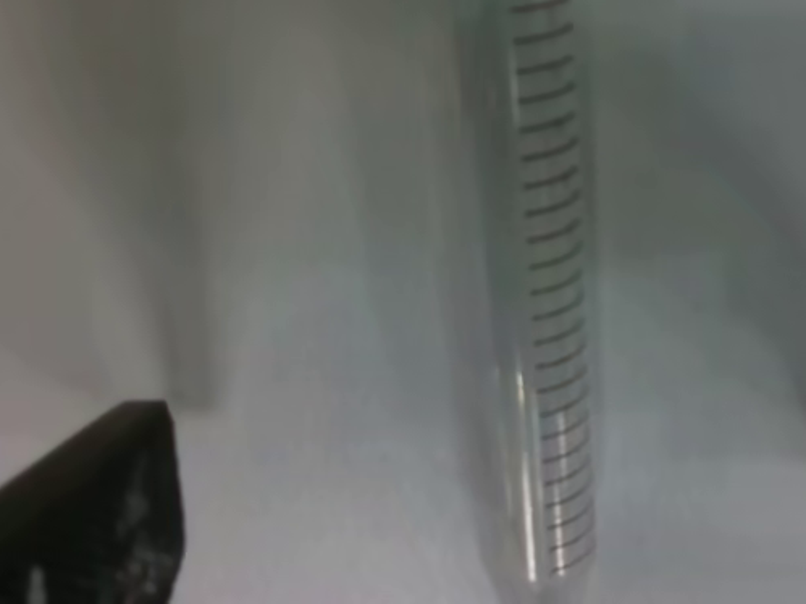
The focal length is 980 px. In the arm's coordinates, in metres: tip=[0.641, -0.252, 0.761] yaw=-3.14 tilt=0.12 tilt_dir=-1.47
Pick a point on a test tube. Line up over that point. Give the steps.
Test tube: pixel (520, 201)
Where the gripper would land: (515, 402)
Error right in the picture: about 0.000 m
Error up in the picture: about 0.029 m
Picture right, in the arm's axes = (cos(yaw), sin(yaw)) = (cos(-3.14), sin(-3.14)) = (-1.000, -0.002)
Picture up, in the arm's axes = (-sin(yaw), cos(yaw)) = (0.002, -1.000)
Move = error right * picture right + error up * picture up = 0.000 * (-1.000, -0.002) + 0.029 * (0.002, -1.000) = (0.000, -0.029) m
New position = tip + move = (0.641, -0.252) + (0.000, -0.029) = (0.641, -0.281) m
Length of the move = sqrt(0.000^2 + (-0.029)^2) = 0.029 m
Lined up before moving (within 0.02 m)? 0.029 >= 0.02, so no
